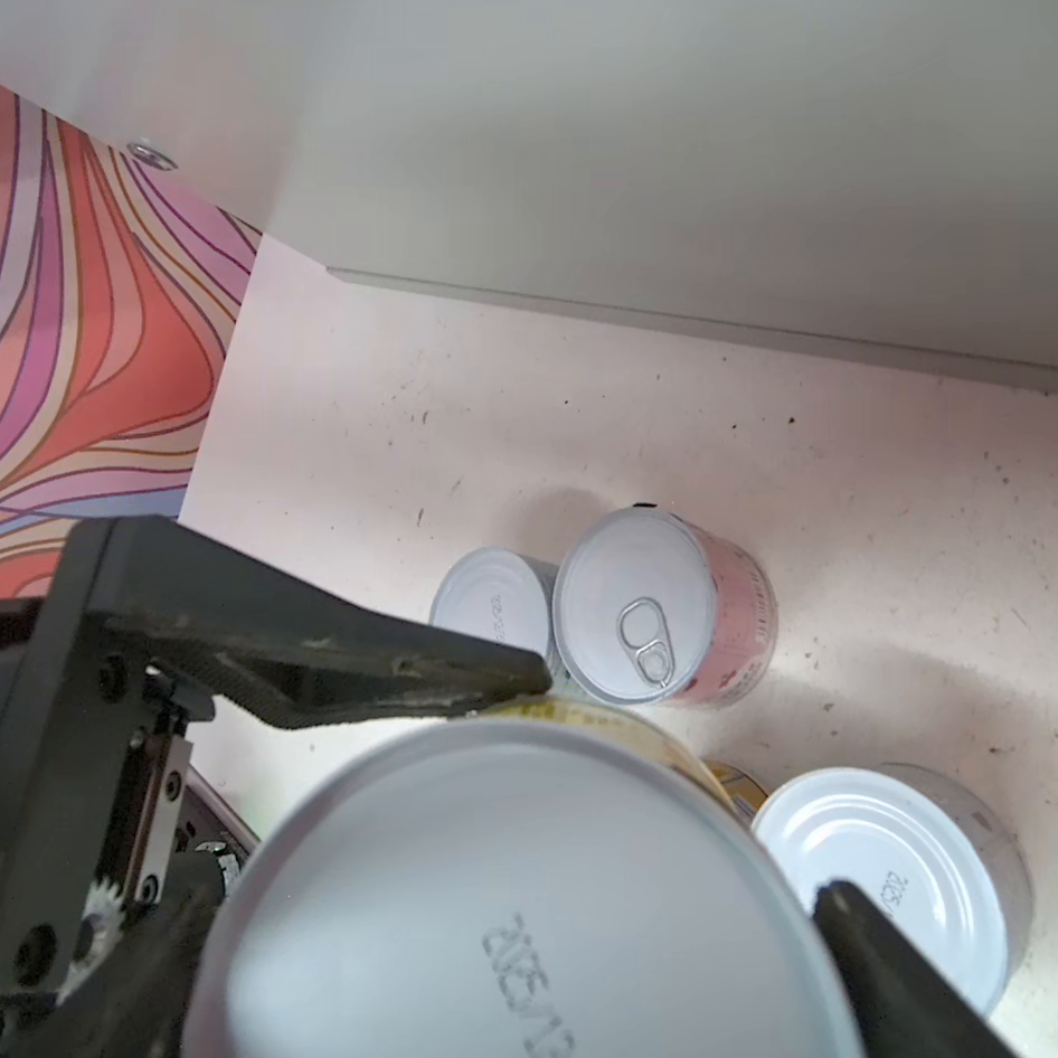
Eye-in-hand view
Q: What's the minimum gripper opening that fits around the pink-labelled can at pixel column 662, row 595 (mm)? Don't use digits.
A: Ninety-two millimetres.
